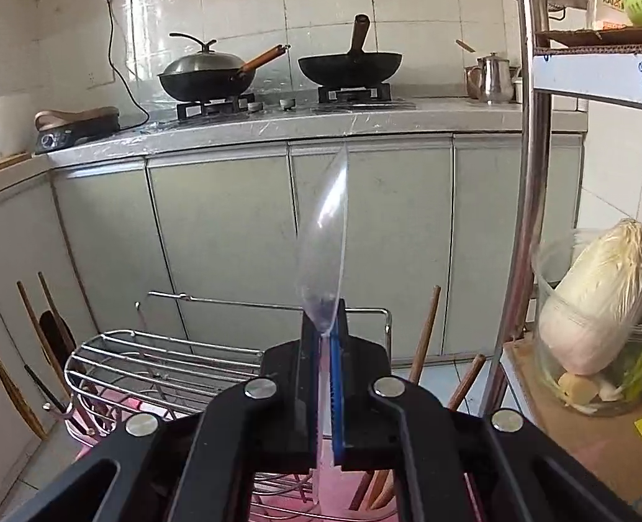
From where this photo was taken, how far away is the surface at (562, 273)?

I'd say 16.0 inches.

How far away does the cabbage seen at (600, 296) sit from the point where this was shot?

Roughly 12.9 inches.

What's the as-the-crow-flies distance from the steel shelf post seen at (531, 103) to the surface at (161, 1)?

Looks like 58.1 inches.

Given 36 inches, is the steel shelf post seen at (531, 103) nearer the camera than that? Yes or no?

yes

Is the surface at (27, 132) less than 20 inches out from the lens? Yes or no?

no

